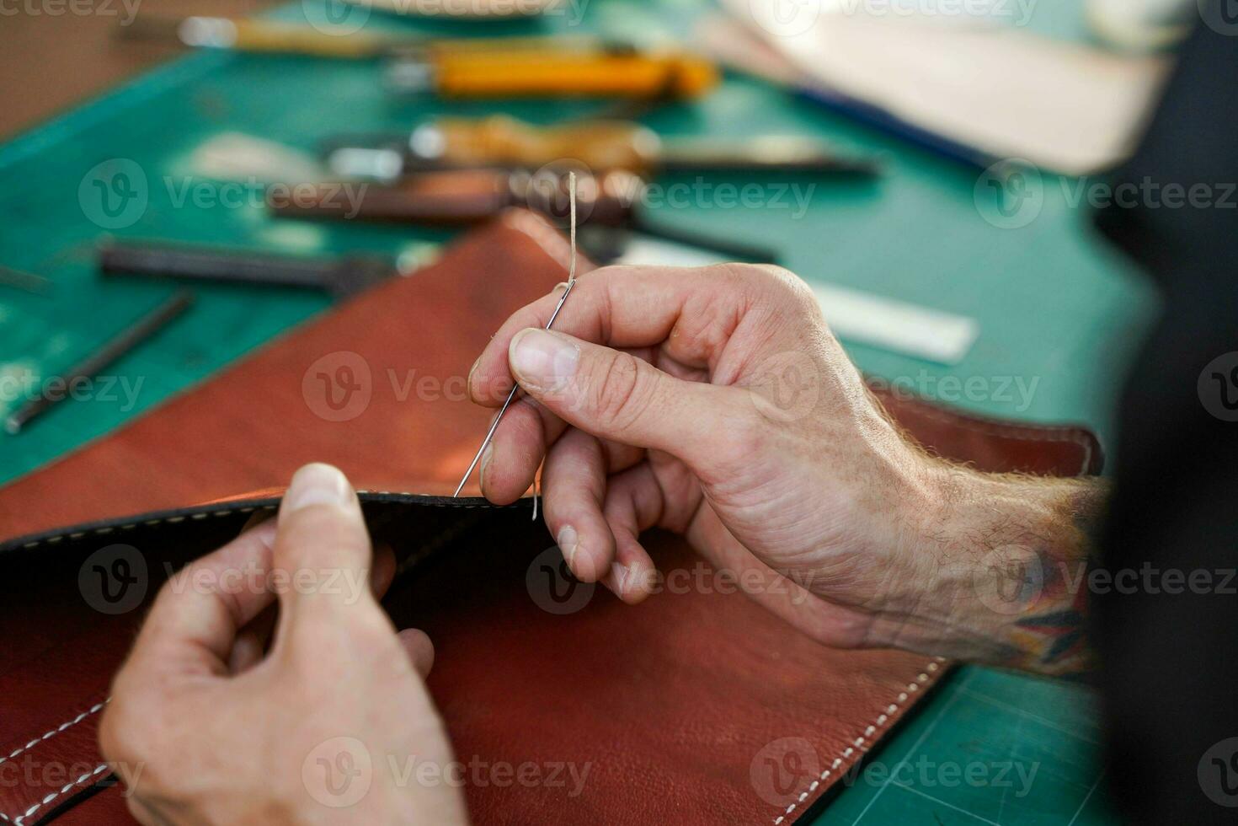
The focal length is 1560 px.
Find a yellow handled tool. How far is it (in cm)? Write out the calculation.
Location: (577, 149)
Edge pixels: (324, 149), (874, 160)
Apparent size = √((874 − 324)² + (160 − 149)²) = 550 px
True size ≈ 20.3 cm
Distance = focal length × true size / apparent size = 1560 × 20.3 / 550 = 57.6 cm
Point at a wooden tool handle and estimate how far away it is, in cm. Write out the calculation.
Location: (571, 76)
Edge pixels: (434, 71), (717, 76)
Apparent size = √((717 − 434)² + (76 − 71)²) = 283 px
True size ≈ 11.3 cm
Distance = focal length × true size / apparent size = 1560 × 11.3 / 283 = 62.3 cm
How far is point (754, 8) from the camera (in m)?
0.692
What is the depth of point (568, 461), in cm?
38.7
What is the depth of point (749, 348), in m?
0.375
